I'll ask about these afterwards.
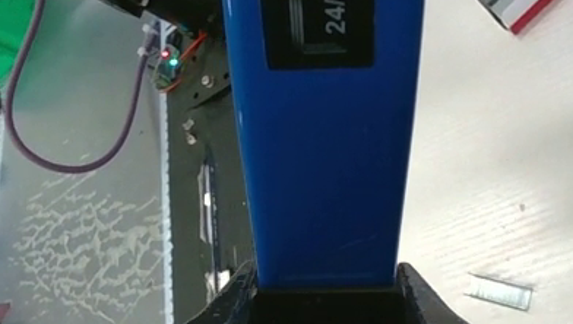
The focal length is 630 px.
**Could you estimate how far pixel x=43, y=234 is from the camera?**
Estimated at 0.727m.

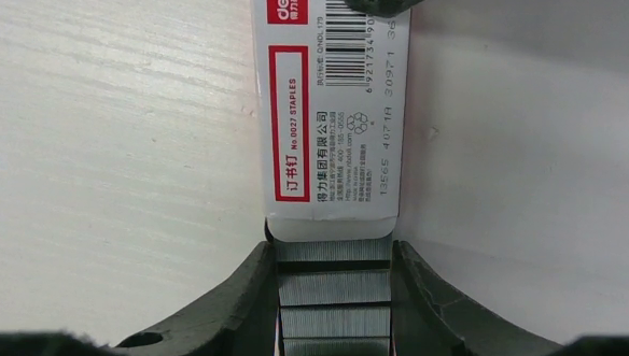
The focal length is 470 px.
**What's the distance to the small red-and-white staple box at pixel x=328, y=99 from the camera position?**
Roughly 0.121m from the viewpoint.

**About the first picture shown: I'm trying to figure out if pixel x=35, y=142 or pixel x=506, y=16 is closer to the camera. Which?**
Pixel x=506, y=16 is nearer.

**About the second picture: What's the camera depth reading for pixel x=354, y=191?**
Its depth is about 0.131m.

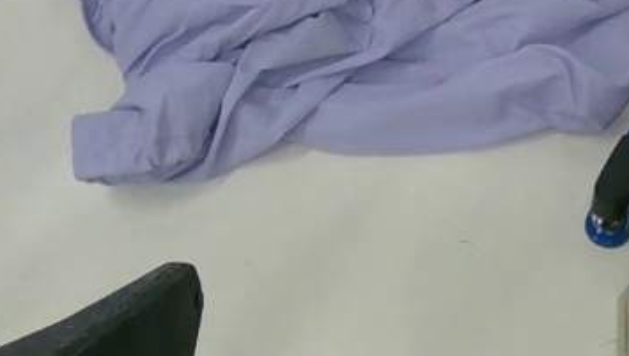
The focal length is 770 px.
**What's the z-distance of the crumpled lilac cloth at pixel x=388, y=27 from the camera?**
Estimated at 0.654m.

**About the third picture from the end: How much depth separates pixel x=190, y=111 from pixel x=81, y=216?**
By about 0.094m.

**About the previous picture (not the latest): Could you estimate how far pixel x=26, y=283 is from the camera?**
That's 0.163m.

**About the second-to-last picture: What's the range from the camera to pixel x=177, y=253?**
Maybe 0.155m.

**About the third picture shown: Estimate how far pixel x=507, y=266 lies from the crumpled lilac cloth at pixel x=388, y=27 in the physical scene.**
Somewhere around 0.227m.

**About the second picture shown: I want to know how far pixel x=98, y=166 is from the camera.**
0.145m or so.

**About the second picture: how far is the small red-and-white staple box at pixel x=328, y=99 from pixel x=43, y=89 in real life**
I get 0.082m.

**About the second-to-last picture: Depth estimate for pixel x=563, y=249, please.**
I'd say 0.148m.

